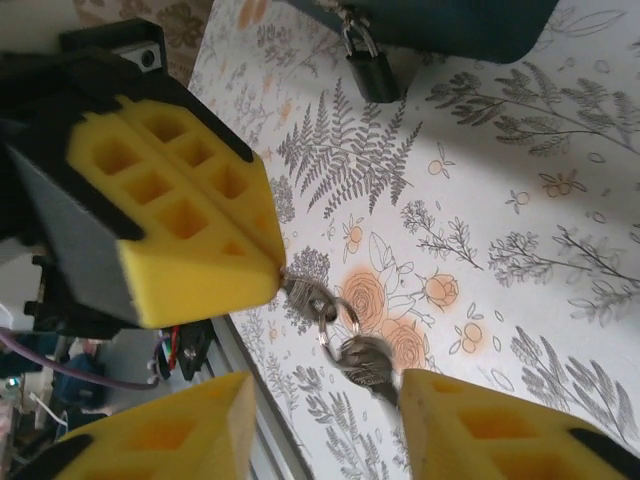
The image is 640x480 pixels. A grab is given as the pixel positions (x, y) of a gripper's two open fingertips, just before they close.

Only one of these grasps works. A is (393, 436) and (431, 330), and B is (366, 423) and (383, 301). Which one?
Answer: B

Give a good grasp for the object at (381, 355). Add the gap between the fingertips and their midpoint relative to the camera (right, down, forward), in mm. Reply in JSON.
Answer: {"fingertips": [[345, 382], [375, 312]], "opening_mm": 47, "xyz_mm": [21, 62, 224]}

